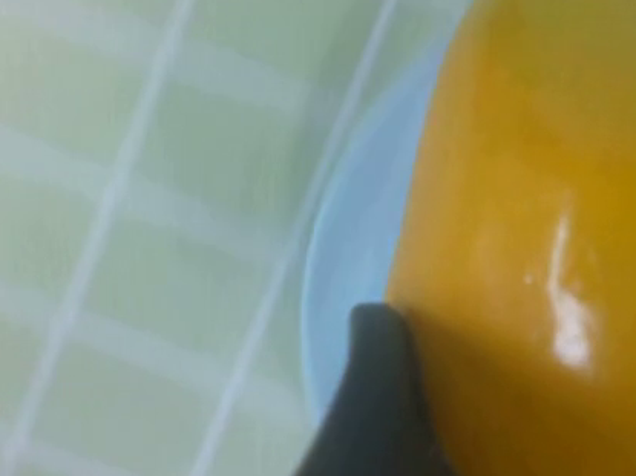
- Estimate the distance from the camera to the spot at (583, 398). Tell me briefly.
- 102 millimetres or so.
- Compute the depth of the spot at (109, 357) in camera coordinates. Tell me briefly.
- Around 252 millimetres.
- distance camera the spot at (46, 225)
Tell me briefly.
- The camera is 244 millimetres from the spot at (46, 225).
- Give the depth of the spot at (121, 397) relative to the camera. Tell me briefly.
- The spot at (121, 397) sits about 255 millimetres away.
